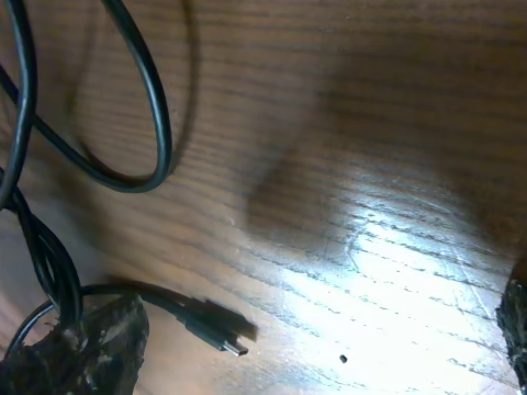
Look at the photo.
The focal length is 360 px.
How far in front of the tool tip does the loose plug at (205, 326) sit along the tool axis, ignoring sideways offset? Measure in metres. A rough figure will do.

0.03 metres

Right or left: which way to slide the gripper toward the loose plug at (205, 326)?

left

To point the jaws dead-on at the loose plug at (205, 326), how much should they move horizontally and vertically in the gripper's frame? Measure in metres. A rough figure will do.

left 0.04 metres; down 0.03 metres

